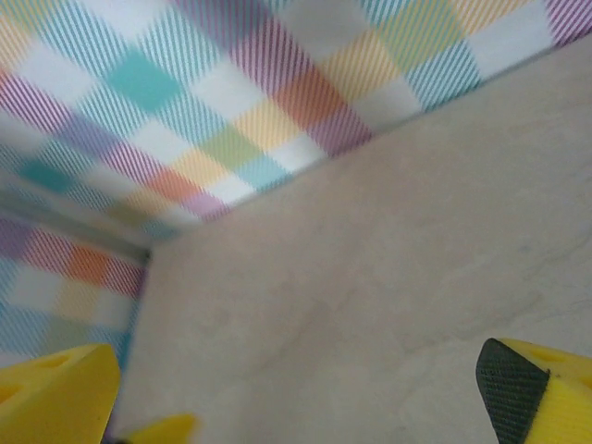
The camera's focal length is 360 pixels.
**Question:** How far off is the spot at (x=522, y=187) from the spot at (x=582, y=290)?
(A) 5.2 in
(B) 1.4 in
(C) 10.1 in
(D) 2.6 in
**Answer:** A

**Question:** Tell me which of the spot at (x=548, y=289) and the spot at (x=522, y=187) is more distant from the lens.
(A) the spot at (x=522, y=187)
(B) the spot at (x=548, y=289)
**Answer:** A

**Question:** Compared to the spot at (x=582, y=290), how much farther from the lens is the spot at (x=487, y=56)?
(A) 8.0 in
(B) 3.9 in
(C) 5.6 in
**Answer:** C

**Question:** What depth would a depth sensor at the camera report for the spot at (x=234, y=111)?
(A) 6.5 in
(B) 9.9 in
(C) 15.0 in
(D) 22.7 in
**Answer:** D

